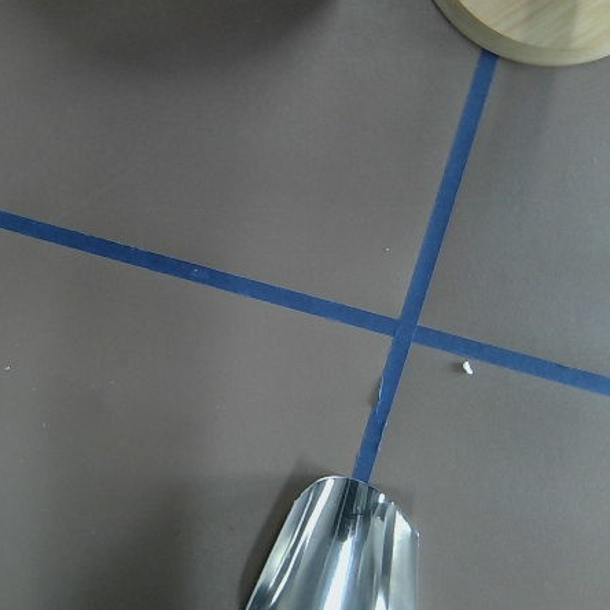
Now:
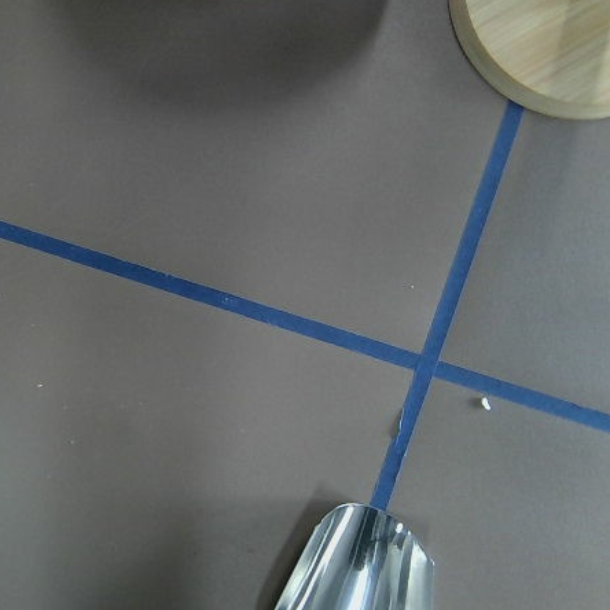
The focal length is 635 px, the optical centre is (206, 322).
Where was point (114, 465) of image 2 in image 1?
[87, 446]
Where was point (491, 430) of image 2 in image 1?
[474, 395]
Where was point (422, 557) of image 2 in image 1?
[406, 528]
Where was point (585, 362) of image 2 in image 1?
[570, 320]
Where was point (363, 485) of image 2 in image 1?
[344, 457]
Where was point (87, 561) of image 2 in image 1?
[64, 546]
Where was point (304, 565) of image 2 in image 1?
[284, 541]
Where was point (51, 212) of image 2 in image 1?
[10, 187]
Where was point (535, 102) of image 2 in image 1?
[509, 49]
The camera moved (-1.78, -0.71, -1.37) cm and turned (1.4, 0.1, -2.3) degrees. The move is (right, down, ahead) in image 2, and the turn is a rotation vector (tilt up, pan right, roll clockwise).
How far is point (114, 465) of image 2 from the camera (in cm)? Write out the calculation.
Same point in image 1: (87, 446)
Lens distortion: small
With the camera's turn undone = (87, 446) rotated by (-1.4, -0.1, 2.3) degrees = (80, 457)
Parallax in x = 80 - 114 = -34 px
Pixels from centre = 80 - 206 = -126 px
Depth = (focal length · move right - pixels from centre · move ahead) / parallax = (635 · (-1.78) - (-126) · (-1.37)) / (-34) = (-1130.3 - 172.62) / (-34) = -1302.92 / (-34) = 38.3 cm
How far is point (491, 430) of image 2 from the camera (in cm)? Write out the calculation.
Same point in image 1: (474, 395)
Lens distortion: small
With the camera's turn undone = (474, 395) rotated by (-1.4, -0.1, 2.3) degrees = (470, 421)
Parallax in x = 470 - 491 = -21 px
Pixels from centre = 470 - 206 = 264 px
Depth = (focal length · move right - pixels from centre · move ahead) / parallax = (635 · (-1.78) - 264 · (-1.37)) / (-21) = (-1130.3 - (-361.68)) / (-21) = -768.62 / (-21) = 36.6 cm
